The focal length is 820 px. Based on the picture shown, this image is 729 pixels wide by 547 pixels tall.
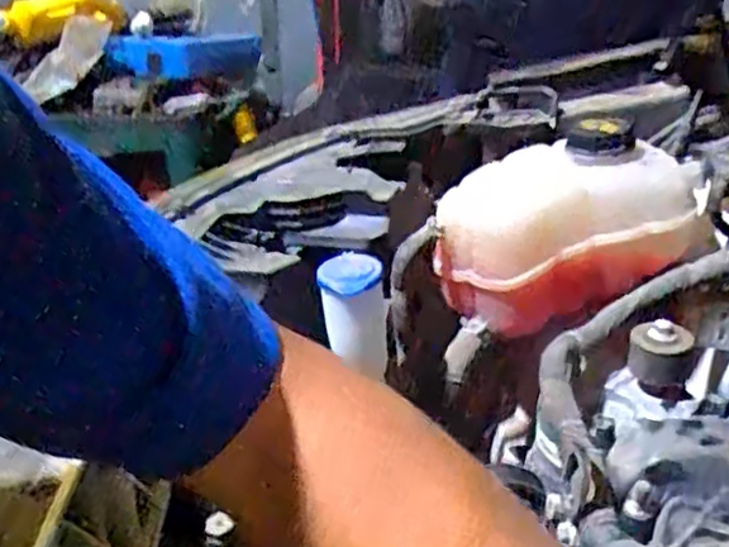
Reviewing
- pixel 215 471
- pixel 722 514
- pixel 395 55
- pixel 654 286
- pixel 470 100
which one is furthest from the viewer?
pixel 395 55

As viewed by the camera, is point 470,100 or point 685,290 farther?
point 470,100

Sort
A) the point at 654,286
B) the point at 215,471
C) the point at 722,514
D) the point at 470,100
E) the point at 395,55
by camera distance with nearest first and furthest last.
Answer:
the point at 215,471 < the point at 722,514 < the point at 654,286 < the point at 470,100 < the point at 395,55

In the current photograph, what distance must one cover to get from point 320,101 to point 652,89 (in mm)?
1078

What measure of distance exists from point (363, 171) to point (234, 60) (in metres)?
1.247

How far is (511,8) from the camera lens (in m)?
1.300

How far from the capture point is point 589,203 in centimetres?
73.4

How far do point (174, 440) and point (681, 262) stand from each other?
1.732 ft

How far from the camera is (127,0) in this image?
1845mm

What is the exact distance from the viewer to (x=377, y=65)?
5.706 feet

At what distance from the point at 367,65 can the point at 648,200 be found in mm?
1133

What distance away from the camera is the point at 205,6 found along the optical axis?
185.1cm

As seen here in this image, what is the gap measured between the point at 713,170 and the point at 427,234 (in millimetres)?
255

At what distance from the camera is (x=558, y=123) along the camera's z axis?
85.7 cm

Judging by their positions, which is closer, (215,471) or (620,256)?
(215,471)

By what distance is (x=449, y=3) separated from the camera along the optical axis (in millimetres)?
1457

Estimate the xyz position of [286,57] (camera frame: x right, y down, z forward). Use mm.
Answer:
(-174, -483, 1823)

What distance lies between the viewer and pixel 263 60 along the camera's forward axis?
1.846 m

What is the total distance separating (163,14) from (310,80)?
366mm

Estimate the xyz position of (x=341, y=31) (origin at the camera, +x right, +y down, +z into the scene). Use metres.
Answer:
(-0.049, -0.509, 1.713)

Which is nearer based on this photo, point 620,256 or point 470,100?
point 620,256

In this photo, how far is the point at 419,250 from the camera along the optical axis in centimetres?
74.2

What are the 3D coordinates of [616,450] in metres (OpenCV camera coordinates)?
(0.185, 0.130, 0.602)
